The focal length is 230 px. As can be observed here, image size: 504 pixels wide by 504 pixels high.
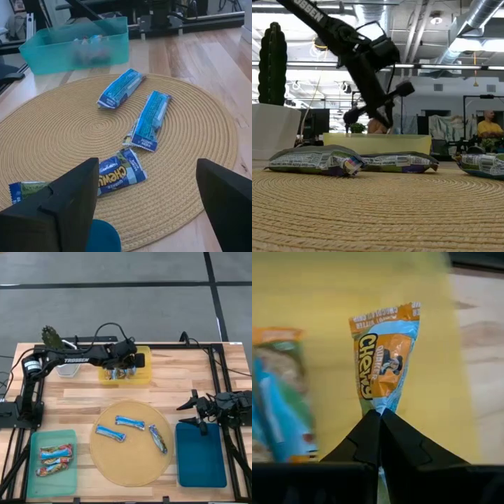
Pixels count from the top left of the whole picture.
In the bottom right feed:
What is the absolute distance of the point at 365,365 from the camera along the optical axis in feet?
0.365

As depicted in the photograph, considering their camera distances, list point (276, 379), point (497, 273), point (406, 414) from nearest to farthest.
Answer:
point (276, 379) → point (406, 414) → point (497, 273)

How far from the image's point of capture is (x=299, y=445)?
141 millimetres

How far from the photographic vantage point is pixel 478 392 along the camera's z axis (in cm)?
27.9

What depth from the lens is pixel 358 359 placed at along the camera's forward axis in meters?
0.115

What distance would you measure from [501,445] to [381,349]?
25.3cm

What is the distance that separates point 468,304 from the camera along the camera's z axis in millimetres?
283

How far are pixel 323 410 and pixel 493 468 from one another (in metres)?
0.155

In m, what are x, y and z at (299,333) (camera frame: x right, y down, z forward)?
(-0.059, -0.034, 0.169)

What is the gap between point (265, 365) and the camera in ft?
0.456

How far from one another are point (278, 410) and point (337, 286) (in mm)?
114

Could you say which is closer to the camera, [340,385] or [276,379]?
[276,379]

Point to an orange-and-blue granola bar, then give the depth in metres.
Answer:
(384,356), 0.110 metres

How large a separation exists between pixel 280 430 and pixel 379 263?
6.79 inches

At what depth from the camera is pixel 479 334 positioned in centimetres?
29.0

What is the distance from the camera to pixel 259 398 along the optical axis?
0.500ft

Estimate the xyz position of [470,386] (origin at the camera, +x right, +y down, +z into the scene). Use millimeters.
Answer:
(106, 9, 272)
